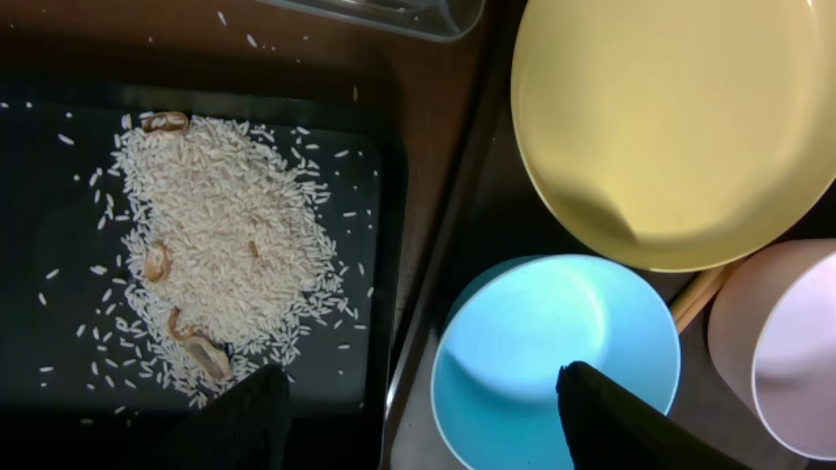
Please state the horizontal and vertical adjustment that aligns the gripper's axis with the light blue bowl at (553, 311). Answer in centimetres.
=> 7.4 centimeters right and 6.9 centimeters down.
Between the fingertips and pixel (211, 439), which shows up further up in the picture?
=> The fingertips.
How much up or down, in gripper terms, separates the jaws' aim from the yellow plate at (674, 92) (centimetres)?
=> 4.3 centimeters up.
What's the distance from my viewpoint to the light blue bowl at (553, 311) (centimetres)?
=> 23.5 centimeters.
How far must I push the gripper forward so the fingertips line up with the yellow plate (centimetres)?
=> 15.9 centimeters.
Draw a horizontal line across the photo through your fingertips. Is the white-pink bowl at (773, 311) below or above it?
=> Above.
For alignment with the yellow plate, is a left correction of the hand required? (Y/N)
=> N.
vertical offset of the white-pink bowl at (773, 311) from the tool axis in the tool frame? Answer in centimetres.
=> 4.7 centimeters down.
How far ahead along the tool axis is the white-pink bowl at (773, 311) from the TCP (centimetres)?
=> 9.2 centimeters.
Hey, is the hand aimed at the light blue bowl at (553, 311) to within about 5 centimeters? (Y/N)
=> N.
